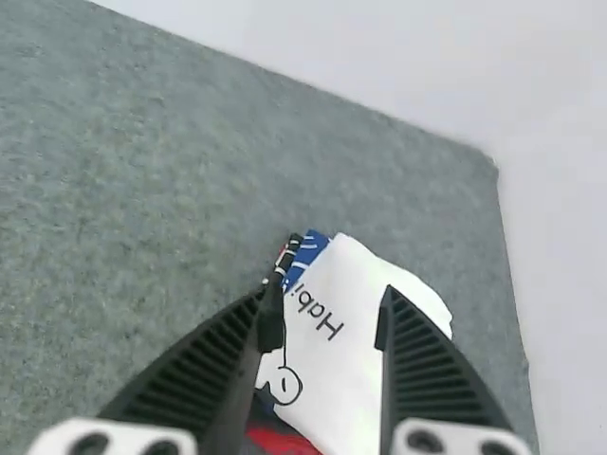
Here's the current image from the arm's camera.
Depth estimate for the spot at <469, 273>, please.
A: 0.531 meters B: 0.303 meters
A: 0.531 meters

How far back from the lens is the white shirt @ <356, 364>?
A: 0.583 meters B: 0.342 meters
B: 0.342 meters

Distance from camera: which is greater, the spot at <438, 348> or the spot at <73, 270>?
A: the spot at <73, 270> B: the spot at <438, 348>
A: the spot at <73, 270>

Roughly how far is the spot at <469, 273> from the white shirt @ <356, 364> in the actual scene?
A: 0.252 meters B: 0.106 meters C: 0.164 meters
A: 0.252 meters

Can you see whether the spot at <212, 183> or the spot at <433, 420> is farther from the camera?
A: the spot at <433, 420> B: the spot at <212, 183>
B: the spot at <212, 183>

